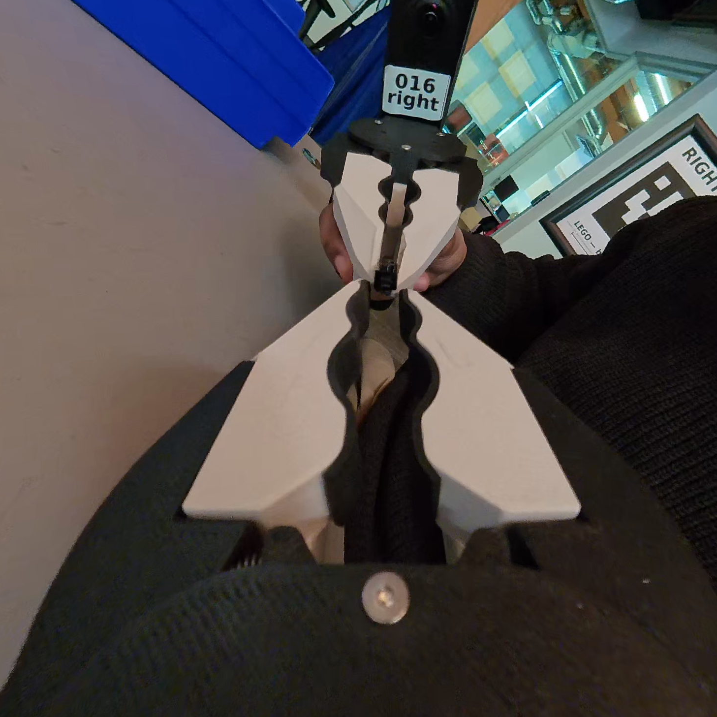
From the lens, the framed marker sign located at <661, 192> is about 66.4 cm away.
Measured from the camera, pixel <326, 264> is 37.0 cm away.
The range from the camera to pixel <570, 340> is 29.5 cm.
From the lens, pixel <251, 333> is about 24.1 cm away.
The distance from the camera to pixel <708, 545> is 17.4 cm.
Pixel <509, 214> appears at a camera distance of 415.0 cm.
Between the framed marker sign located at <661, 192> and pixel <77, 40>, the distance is 85.5 cm.
